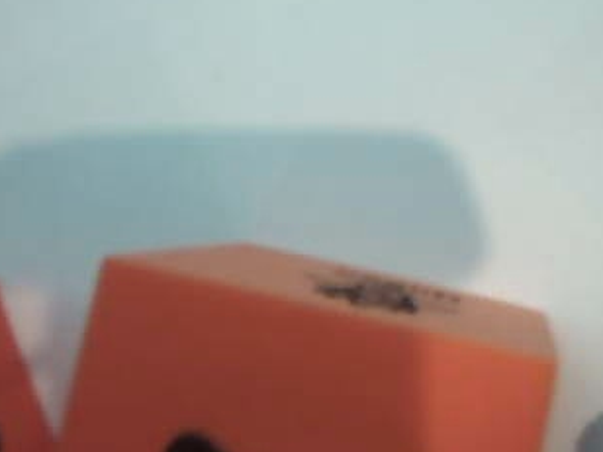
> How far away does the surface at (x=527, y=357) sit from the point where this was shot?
Around 9.2 cm.
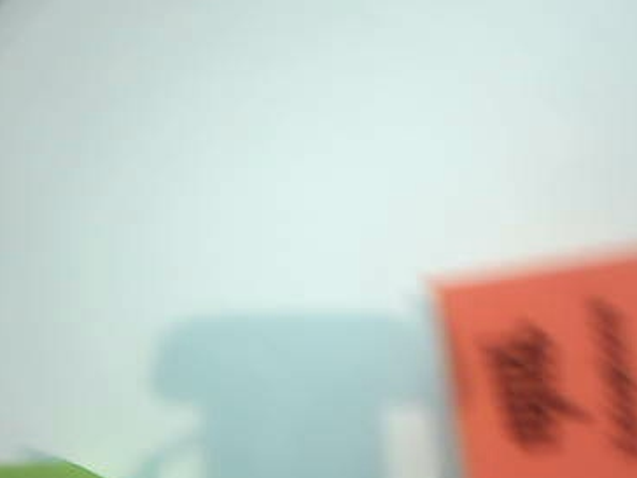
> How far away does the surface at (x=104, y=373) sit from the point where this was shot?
Around 26.0 cm.
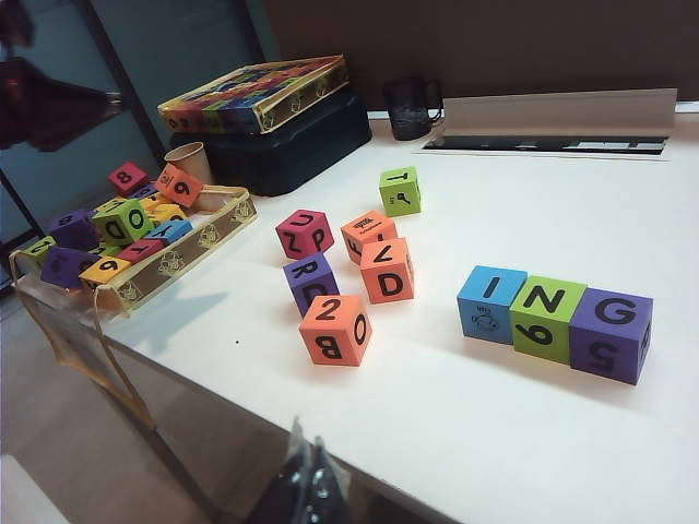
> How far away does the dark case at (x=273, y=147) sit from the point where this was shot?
Around 84.4 cm.
